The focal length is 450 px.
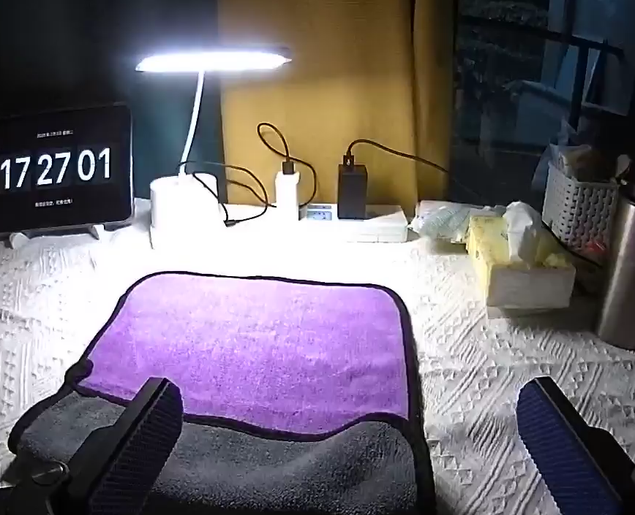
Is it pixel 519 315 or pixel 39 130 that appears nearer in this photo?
pixel 519 315

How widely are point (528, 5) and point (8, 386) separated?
262.5cm

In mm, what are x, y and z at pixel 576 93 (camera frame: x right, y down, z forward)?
(1375, -883, 2011)

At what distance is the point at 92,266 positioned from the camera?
0.530 meters

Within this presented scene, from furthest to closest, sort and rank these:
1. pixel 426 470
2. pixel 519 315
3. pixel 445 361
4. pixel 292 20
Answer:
pixel 292 20 → pixel 519 315 → pixel 445 361 → pixel 426 470

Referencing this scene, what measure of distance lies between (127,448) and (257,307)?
0.387m

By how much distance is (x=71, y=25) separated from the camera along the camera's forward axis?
1.852 feet

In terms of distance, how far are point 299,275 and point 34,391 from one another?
322 mm

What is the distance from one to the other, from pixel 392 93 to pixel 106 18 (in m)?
0.449

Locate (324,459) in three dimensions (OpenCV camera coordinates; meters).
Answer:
(0.003, 0.131, 0.273)

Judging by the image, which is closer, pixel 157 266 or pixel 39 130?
pixel 157 266

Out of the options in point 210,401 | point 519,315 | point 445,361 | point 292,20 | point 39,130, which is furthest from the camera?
point 39,130

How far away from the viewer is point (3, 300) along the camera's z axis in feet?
1.475

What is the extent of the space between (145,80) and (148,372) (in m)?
0.446

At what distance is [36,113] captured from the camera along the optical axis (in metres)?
0.582

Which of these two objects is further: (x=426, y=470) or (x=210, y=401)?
(x=210, y=401)

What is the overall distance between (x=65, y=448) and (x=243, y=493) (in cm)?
13.8

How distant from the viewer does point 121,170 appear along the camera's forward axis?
0.619 m

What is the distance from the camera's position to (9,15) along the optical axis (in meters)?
0.535

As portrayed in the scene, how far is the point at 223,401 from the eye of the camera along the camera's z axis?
347mm

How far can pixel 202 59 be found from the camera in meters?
0.406

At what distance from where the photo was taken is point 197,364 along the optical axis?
386 mm

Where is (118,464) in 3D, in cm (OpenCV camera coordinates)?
(-4.0, 4.1, 7.7)
